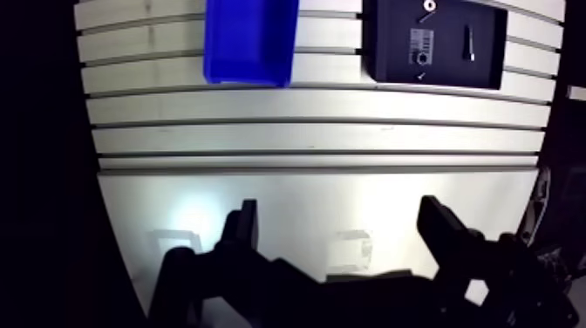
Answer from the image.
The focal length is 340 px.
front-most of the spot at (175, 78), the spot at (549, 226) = The spot at (175, 78)
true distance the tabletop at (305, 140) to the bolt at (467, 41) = 28.7 centimetres
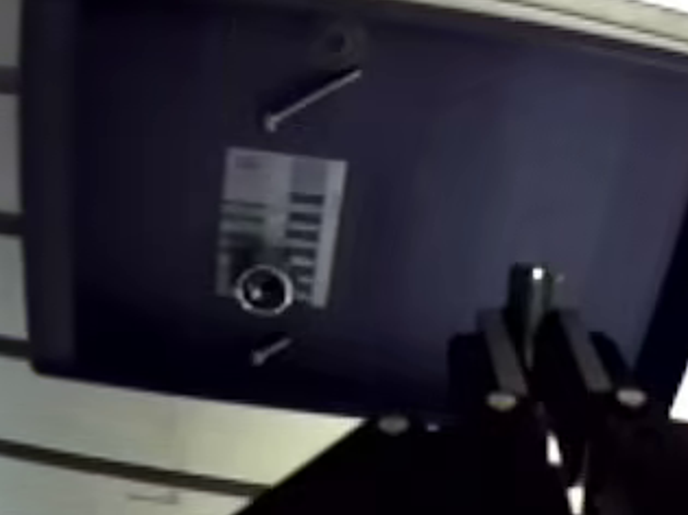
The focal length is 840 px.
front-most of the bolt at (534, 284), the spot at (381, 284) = The bolt at (534, 284)
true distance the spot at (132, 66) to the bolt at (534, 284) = 13.5 centimetres
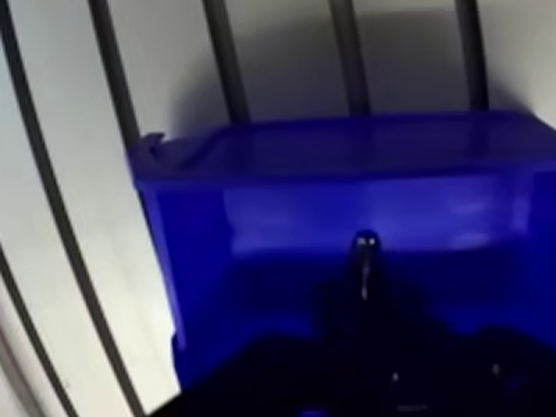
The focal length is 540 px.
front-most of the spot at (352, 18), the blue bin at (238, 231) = The spot at (352, 18)
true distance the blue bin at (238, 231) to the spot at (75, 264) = 9.2 centimetres
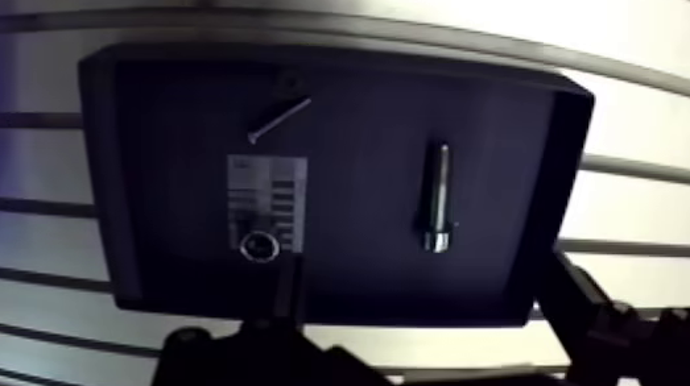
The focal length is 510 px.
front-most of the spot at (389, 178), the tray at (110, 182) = The tray at (110, 182)
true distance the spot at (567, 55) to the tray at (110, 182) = 21.4 centimetres
